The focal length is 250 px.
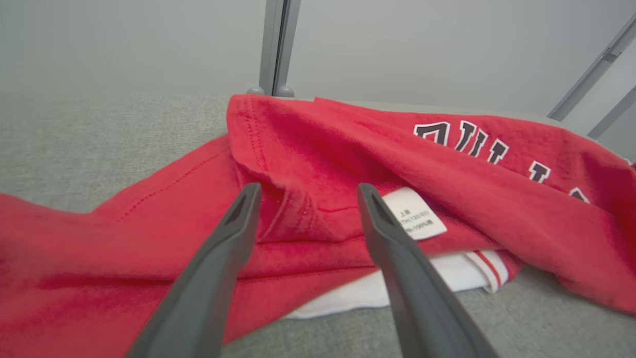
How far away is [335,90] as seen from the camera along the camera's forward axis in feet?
1.981

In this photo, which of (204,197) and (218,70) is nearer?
(204,197)

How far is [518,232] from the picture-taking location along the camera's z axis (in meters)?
0.128

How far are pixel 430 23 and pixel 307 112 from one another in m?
0.576

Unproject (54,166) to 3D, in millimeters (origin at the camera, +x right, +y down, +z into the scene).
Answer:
(-150, -7, 137)

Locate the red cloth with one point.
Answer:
[301,217]

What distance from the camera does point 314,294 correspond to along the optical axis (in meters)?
0.108

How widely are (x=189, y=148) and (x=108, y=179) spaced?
48 mm

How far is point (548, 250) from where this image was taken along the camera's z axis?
5.05 inches

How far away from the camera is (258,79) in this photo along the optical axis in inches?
20.24

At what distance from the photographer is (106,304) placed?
0.288ft

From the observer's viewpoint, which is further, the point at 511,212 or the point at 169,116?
the point at 169,116

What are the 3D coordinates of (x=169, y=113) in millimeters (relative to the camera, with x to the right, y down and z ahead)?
(-120, -53, 202)

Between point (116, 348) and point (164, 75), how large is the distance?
49.5 cm

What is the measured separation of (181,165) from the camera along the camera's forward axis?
149 millimetres

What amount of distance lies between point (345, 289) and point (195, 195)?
0.090m

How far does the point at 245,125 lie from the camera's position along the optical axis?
0.522 ft

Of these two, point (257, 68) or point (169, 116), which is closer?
point (169, 116)
